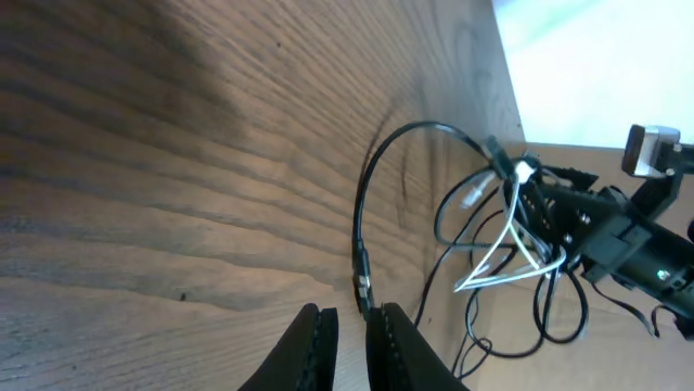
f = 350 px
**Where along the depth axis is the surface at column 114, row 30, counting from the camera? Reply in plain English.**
The depth of the surface at column 114, row 30 is 3.9 inches.

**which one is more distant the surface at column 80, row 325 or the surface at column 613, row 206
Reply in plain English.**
Of the surface at column 80, row 325 and the surface at column 613, row 206, the one sitting further away is the surface at column 613, row 206.

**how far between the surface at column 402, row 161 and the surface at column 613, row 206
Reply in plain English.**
A straight line from the surface at column 402, row 161 to the surface at column 613, row 206 would be 6.5 inches long.

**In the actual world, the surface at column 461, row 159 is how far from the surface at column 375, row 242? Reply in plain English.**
A straight line from the surface at column 461, row 159 to the surface at column 375, row 242 would be 9.2 inches long.

